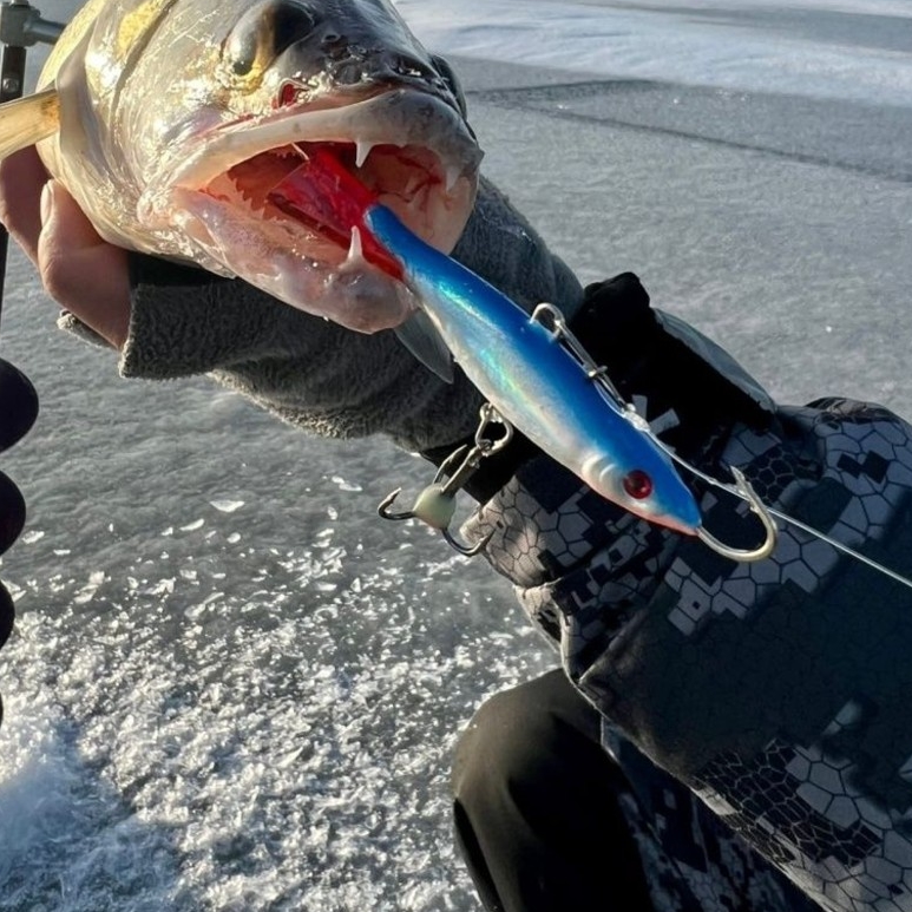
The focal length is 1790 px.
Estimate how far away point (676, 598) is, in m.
0.491
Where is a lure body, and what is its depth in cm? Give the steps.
Location: (536, 382)
Edges: (366, 212), (691, 532)
Span in the image = sqrt((691 - 366)^2 + (532 - 212)^2) = 456 px
Real span: about 8.5 cm
Distance = focal length * real span / span in the image = 1790 * 8.5 / 456 = 33.4 cm
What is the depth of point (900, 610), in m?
0.486
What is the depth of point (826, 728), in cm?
47.6
